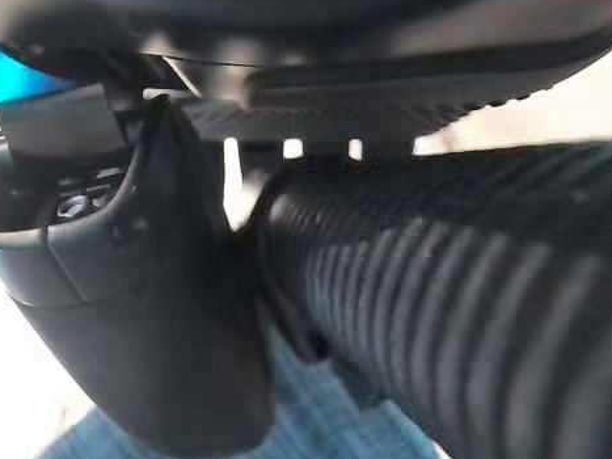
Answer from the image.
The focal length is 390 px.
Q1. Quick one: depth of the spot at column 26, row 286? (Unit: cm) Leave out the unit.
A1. 6.4

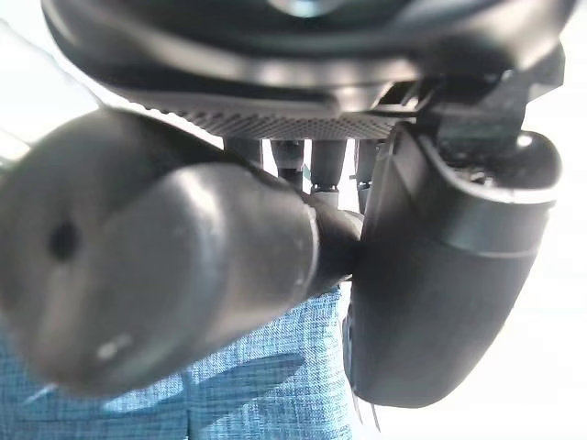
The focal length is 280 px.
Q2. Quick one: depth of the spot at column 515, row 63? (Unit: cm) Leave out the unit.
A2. 4.8

